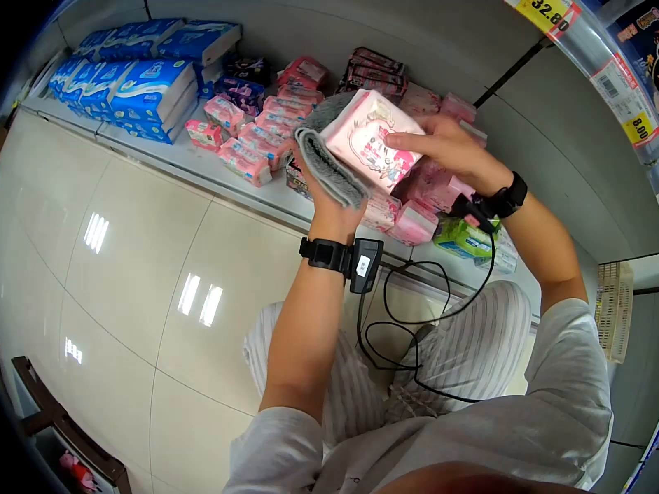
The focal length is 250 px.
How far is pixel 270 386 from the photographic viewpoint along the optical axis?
274mm

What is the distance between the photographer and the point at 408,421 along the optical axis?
30.1 centimetres

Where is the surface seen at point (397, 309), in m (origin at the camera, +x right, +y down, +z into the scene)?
(0.219, 0.205, 0.785)

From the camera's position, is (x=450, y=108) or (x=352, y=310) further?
(x=352, y=310)

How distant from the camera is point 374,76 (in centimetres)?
47.0

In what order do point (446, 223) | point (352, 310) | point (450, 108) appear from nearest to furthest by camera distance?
point (450, 108)
point (446, 223)
point (352, 310)

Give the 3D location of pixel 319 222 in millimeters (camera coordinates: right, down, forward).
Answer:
(-12, -31, 321)

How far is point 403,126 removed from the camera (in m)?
0.260

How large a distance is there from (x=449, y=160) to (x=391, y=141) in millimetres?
69

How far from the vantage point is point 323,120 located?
1.107 feet

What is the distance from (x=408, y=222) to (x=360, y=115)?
323 millimetres

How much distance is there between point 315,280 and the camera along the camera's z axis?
0.309 m

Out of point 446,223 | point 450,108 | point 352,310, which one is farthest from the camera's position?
point 352,310

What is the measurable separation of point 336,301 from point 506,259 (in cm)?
54.0

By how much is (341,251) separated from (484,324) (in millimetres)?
307

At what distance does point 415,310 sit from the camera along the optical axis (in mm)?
782

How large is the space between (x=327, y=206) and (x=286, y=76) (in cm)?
51.0

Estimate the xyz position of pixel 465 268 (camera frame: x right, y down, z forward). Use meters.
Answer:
(0.380, 0.061, 0.637)

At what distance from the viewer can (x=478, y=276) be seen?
63.1 cm

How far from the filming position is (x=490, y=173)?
243mm

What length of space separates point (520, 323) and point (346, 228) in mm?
368
